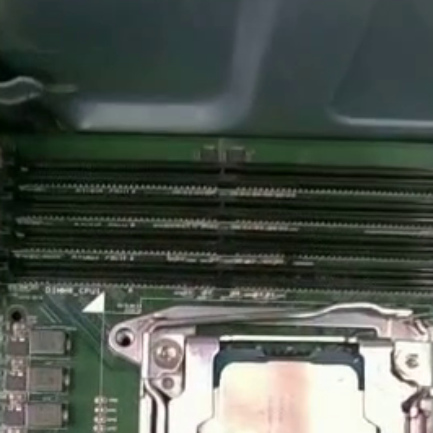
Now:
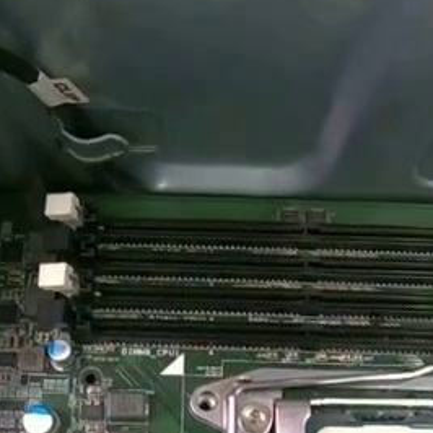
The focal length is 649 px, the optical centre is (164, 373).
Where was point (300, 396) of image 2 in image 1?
[211, 332]
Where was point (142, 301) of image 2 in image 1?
[64, 242]
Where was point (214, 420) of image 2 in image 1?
[131, 355]
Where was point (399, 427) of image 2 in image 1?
[302, 362]
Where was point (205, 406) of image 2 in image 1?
[125, 341]
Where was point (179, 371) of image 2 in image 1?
[100, 309]
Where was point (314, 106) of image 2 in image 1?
[218, 49]
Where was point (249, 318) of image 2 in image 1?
[168, 257]
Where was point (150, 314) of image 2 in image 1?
[73, 254]
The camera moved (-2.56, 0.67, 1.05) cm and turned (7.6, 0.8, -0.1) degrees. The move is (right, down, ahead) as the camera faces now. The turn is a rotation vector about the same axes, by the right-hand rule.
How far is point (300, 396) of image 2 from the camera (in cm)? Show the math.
Match in image 1: (211, 332)
Lens distortion: small
Corrected for the turn = (211, 332) rotated by (-7.6, -0.8, 0.1) degrees = (202, 418)
Shift in x = 202 - 300 = -98 px
Pixels from centre = 202 - 164 = 38 px
Depth = (focal length × move right - pixels from centre × move ahead) / shift = (649 × (-2.56) - 38 × 1.05) / (-98) = (-1661.44 - 39.9) / (-98) = -1701.34 / (-98) = 17.4 cm
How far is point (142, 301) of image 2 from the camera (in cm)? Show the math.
Match in image 1: (64, 242)
Lens distortion: small
Corrected for the turn = (64, 242) rotated by (-7.6, -0.8, 0.1) degrees = (57, 329)
Shift in x = 57 - 142 = -85 px
Pixels from centre = 57 - 164 = -107 px
Depth = (focal length × move right - pixels from centre × move ahead) / shift = (649 × (-2.56) - (-107) × 1.05) / (-85) = (-1661.44 - (-112.35)) / (-85) = -1549.09 / (-85) = 18.2 cm
